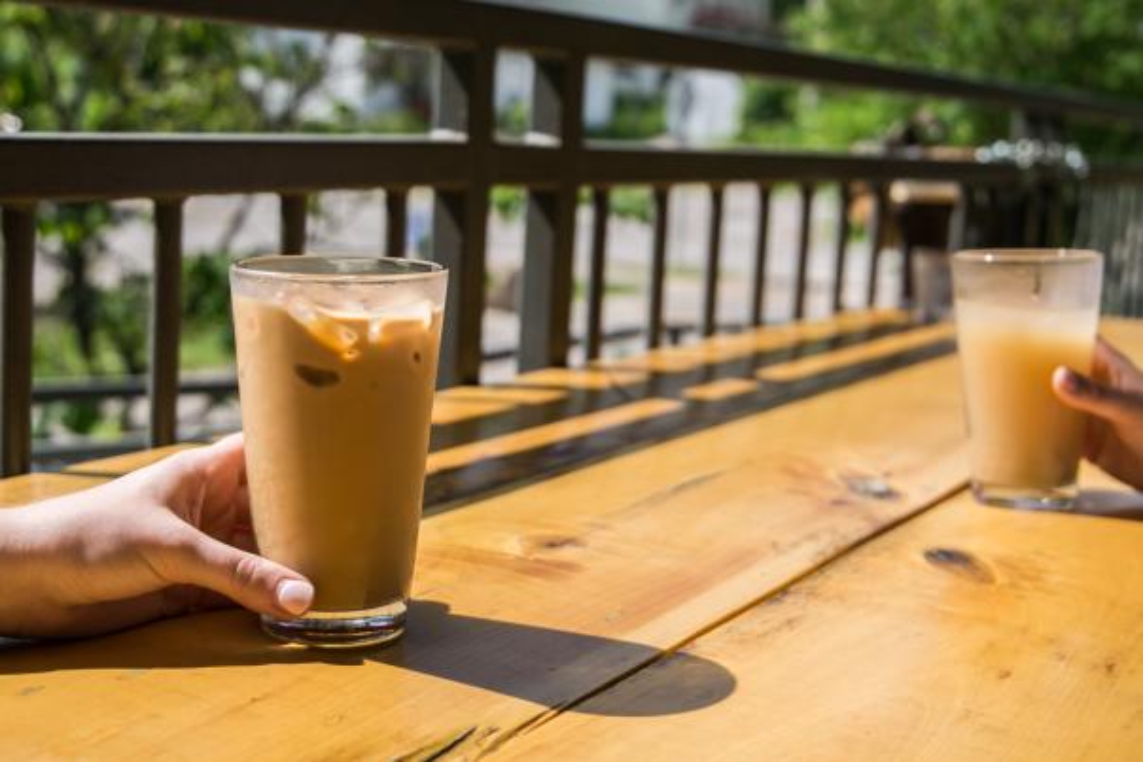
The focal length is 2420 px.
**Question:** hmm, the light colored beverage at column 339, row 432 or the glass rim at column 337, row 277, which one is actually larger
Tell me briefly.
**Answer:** Probably the light colored beverage.

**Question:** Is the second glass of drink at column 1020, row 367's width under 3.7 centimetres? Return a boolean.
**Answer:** false

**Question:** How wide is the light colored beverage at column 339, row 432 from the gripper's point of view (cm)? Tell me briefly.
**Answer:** 8 centimetres, roughly.

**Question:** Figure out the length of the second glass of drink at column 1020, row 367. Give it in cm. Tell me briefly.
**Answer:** Approximately 15 centimetres.

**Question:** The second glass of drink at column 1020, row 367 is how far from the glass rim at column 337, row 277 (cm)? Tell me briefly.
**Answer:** Straight line: 49 centimetres.

